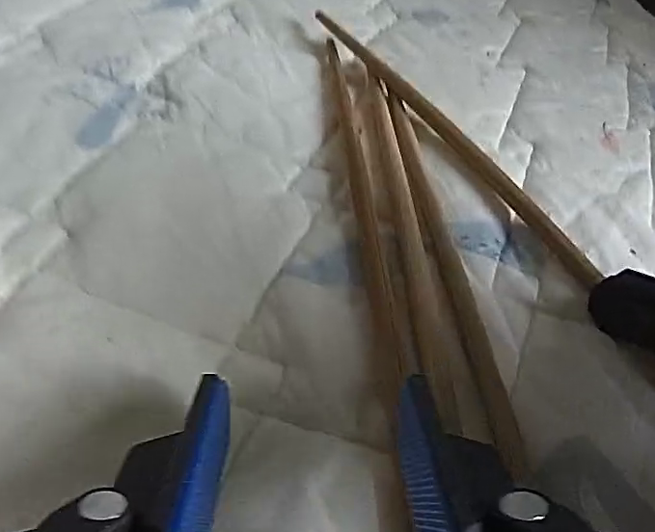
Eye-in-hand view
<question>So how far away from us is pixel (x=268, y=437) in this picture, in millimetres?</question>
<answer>138 mm</answer>
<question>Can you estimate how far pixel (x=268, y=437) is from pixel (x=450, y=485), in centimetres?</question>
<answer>6.1 cm</answer>
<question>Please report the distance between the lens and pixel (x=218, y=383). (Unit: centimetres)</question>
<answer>12.2 cm</answer>
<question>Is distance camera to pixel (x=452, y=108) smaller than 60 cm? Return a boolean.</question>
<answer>true</answer>
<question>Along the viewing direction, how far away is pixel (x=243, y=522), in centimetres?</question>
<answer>12.2 cm</answer>
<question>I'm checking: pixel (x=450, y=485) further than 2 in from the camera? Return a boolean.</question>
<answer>true</answer>
